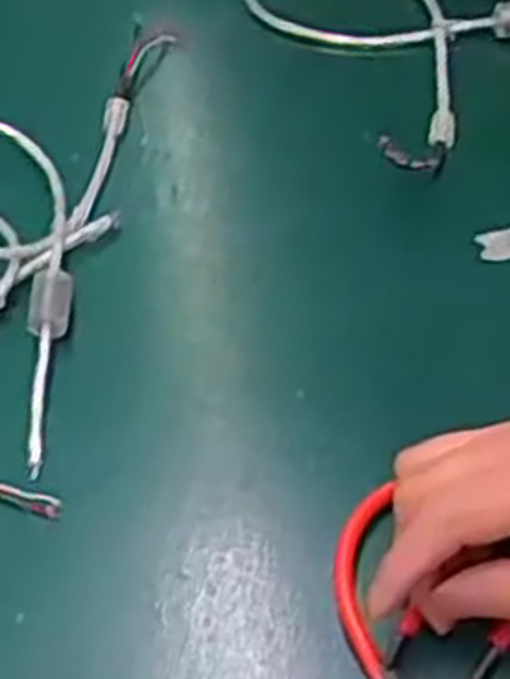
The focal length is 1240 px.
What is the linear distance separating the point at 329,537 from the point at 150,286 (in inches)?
5.08

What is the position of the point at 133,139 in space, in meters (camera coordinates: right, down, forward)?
(-0.054, -0.090, 0.553)

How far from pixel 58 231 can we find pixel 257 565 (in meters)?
0.167

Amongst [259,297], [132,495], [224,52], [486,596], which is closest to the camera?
[486,596]

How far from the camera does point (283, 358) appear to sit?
0.483 m

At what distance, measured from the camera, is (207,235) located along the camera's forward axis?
52.4 centimetres

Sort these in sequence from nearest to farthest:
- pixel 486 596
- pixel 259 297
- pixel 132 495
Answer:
pixel 486 596, pixel 132 495, pixel 259 297

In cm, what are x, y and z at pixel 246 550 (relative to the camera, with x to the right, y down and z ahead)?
(-0.3, 7.4, 43.4)

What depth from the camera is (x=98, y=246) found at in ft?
1.677

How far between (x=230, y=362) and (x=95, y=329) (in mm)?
54

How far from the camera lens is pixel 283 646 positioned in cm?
41.4

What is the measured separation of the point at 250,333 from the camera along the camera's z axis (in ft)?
1.609

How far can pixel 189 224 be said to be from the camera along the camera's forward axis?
0.526 m

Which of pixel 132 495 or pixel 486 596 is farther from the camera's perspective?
pixel 132 495

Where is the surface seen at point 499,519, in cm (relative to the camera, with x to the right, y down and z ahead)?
(7.2, 5.3, 37.0)

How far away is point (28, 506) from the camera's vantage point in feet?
1.463

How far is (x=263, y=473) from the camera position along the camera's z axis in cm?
45.2

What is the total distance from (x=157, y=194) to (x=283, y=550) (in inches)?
6.95

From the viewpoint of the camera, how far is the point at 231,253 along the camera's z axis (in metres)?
0.519

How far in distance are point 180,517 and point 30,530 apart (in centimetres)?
5.4

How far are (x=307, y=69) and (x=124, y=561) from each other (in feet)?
0.864

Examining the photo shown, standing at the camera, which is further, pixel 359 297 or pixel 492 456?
pixel 359 297

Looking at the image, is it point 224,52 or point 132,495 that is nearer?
point 132,495
